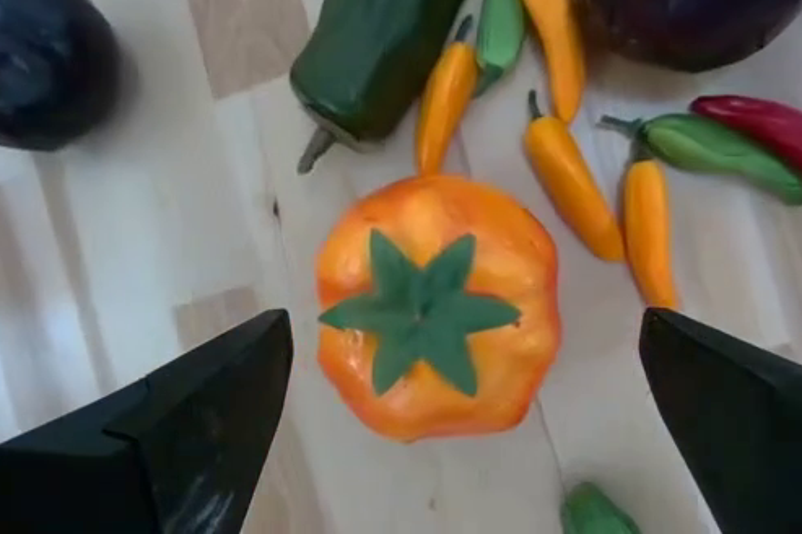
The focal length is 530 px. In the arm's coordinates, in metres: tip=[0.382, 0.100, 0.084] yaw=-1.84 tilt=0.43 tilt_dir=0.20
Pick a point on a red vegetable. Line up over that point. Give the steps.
Red vegetable: at (778, 126)
Spot straight below the gripper: (479, 320)
Error right in the picture ≈ 0.090 m
Error up in the picture ≈ 0.057 m
Picture right, in the arm's axes = (cos(yaw), sin(yaw)) = (cos(-1.84), sin(-1.84)) = (-0.266, -0.964)
Picture up, in the arm's axes = (-sin(yaw), cos(yaw)) = (0.964, -0.266)
Move = error right × picture right + error up × picture up = 0.090 × (-0.266, -0.964) + 0.057 × (0.964, -0.266) = (0.031, -0.102) m
Target = tip + move = (0.382, 0.100) + (0.031, -0.102) = (0.413, -0.002) m
Distance to move = √(0.031² + (-0.102)²) = 0.107 m
Lined up before the move (within 0.02 m)? 0.107 ≥ 0.02, so no
